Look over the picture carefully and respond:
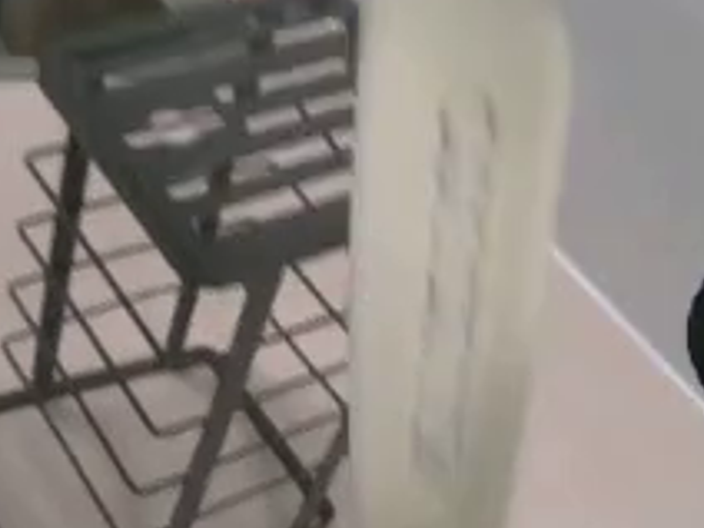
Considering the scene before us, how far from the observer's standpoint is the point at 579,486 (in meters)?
0.641

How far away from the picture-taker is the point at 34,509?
0.469 metres

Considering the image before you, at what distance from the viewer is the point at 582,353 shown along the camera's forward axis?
0.730 meters

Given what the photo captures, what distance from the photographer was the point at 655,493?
2.180 ft

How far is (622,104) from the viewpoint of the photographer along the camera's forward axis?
73.7 centimetres

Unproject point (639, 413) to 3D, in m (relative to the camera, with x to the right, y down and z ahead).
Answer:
(0.179, 0.096, 0.717)

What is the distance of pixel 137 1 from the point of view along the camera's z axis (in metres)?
0.929

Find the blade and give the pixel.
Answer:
(463, 337)

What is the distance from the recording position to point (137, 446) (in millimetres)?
522

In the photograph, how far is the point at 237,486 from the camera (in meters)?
0.527

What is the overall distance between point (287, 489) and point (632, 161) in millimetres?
338

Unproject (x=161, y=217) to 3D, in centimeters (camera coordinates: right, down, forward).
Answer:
(-5.8, -1.4, 32.2)
